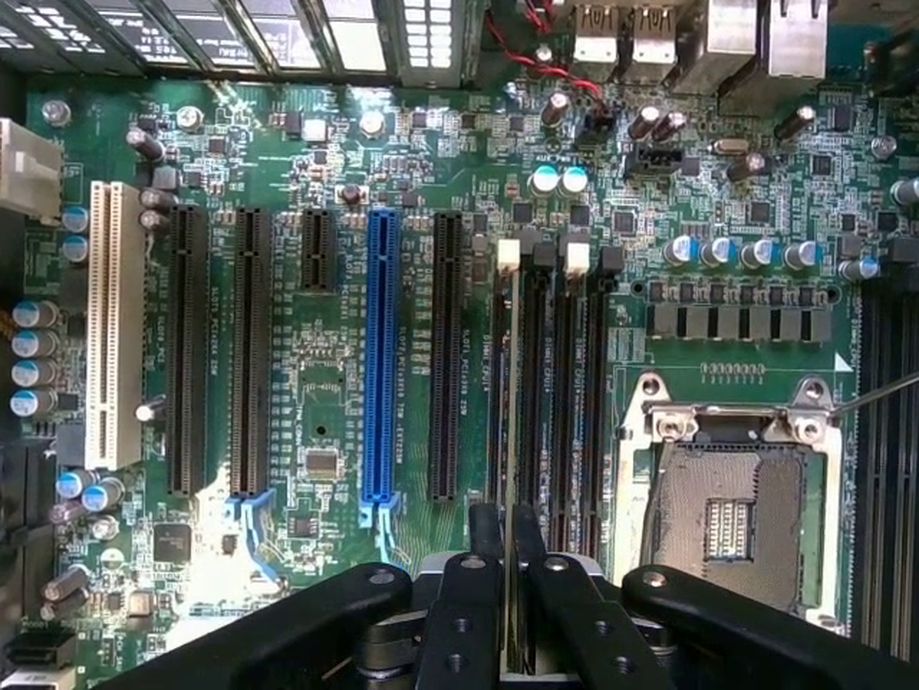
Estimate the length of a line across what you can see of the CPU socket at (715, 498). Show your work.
True span ≈ 7.7 cm
Opposite edges: (615, 496), (840, 502)
Apparent span = √((840 - 615)² + (502 - 496)²) = 225 px
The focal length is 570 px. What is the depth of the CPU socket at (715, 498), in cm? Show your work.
Depth = focal length · true span / apparent span = 570 · 7.7 / 225 = 19.5 cm
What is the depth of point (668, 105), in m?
0.184
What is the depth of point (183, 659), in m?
0.074
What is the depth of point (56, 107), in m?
0.177
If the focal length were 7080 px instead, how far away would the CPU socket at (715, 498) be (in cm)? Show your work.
Depth = focal length · true span / apparent span = 7080 · 7.7 / 225 = 242.3 cm
